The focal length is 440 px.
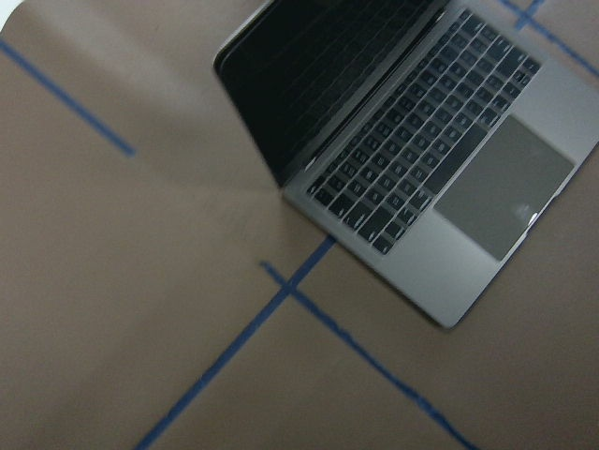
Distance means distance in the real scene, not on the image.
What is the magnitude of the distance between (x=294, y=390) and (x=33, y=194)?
1.038 feet

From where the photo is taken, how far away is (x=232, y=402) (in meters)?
0.406

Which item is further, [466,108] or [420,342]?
[466,108]

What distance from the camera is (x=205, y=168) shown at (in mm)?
435

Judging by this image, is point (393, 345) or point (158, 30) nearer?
point (393, 345)

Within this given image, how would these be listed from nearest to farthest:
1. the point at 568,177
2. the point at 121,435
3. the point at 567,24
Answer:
the point at 121,435, the point at 568,177, the point at 567,24

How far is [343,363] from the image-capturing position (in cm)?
41.5

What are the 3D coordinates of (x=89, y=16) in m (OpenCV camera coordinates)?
(-0.220, -0.220, 0.453)

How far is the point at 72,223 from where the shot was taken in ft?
1.387

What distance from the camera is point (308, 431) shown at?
405 millimetres

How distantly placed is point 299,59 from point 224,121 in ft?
0.508

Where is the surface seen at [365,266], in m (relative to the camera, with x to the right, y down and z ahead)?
(0.065, 0.039, 0.429)

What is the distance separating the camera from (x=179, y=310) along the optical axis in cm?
41.6

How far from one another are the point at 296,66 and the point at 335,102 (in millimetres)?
94

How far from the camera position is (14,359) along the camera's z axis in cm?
40.4

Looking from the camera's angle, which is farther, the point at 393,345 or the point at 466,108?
the point at 466,108

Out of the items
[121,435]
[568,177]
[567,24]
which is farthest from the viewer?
[567,24]

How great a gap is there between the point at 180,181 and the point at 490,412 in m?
0.373

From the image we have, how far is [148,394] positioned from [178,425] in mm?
40

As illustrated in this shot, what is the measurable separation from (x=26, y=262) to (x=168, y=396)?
0.187 metres

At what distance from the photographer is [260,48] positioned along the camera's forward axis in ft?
0.885

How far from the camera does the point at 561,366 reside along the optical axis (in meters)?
0.420

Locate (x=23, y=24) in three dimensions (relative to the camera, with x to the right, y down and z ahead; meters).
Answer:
(-0.287, -0.210, 0.449)
